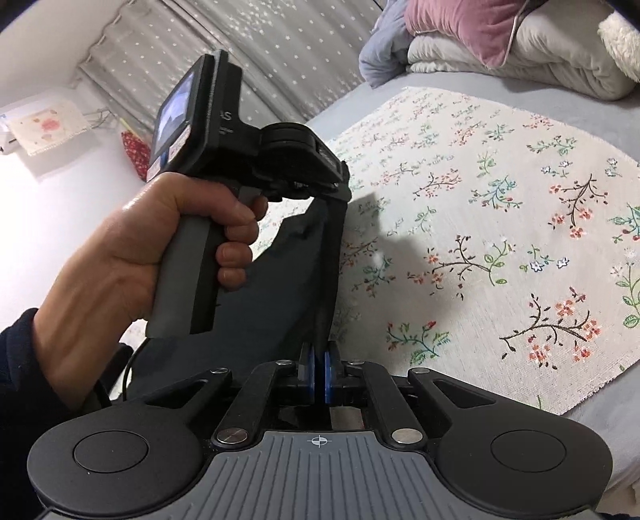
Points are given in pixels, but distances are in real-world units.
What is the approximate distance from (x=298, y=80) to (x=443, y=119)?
6.471 feet

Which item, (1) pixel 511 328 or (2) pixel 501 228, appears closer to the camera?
(1) pixel 511 328

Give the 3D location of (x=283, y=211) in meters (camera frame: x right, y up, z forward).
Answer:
(-0.057, 0.099, 0.434)

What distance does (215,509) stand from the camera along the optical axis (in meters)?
0.035

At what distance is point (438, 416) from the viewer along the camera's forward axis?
0.065 meters

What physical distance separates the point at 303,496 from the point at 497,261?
172 millimetres

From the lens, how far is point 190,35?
1621 mm

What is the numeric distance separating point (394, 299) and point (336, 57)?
2.223 m

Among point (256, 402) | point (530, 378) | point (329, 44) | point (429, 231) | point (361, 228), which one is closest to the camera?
point (256, 402)

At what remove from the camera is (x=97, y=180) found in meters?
1.798

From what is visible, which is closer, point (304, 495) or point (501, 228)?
point (304, 495)

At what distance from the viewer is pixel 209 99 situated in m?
0.149

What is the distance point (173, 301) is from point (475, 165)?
0.873ft

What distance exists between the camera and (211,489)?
0.040m

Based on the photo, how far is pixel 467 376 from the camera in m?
0.135

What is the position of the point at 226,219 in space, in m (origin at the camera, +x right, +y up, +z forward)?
(-0.057, 0.035, 0.171)

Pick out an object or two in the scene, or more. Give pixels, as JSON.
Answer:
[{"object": "dark fabric", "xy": [292, 288]}]

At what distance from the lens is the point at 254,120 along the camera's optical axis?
2.023 metres
